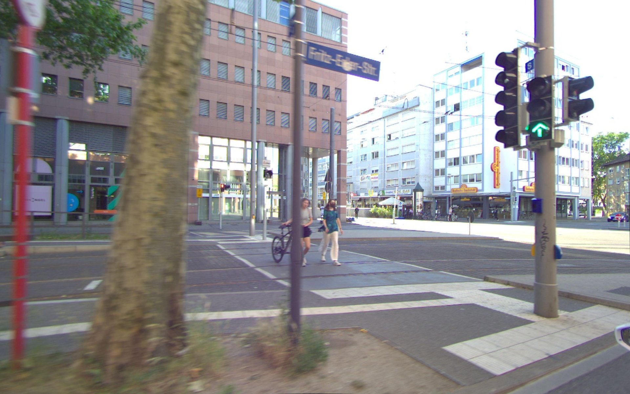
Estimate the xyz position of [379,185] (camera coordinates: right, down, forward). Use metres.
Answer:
(12.10, -2.62, 63.38)

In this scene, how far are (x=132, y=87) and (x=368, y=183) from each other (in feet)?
213

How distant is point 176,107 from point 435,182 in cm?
5688

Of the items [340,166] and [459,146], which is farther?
[459,146]

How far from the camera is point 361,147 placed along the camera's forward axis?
225ft

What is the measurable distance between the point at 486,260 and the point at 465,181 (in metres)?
45.5

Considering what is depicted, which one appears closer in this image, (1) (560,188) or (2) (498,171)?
(2) (498,171)

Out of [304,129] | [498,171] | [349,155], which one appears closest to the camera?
[304,129]

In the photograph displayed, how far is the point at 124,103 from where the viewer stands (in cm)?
267

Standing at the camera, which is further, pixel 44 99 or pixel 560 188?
pixel 560 188

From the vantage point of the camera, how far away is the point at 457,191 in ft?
166

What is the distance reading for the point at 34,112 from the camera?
20.6 m

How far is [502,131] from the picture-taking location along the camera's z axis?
4.71m

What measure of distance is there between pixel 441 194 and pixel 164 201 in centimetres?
5679

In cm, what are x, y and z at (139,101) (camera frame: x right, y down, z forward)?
(-144, -76, 262)

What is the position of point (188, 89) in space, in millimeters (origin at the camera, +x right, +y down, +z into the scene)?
(-1149, -942, 2872)

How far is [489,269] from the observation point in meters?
7.56

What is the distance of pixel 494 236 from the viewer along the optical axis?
15.6 metres

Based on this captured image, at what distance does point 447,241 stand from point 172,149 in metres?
12.9

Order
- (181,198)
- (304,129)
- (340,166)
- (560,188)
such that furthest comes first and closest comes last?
(560,188) > (340,166) > (304,129) > (181,198)

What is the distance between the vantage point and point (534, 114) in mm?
4285

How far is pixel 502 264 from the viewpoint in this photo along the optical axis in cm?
829

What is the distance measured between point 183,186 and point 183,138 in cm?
40
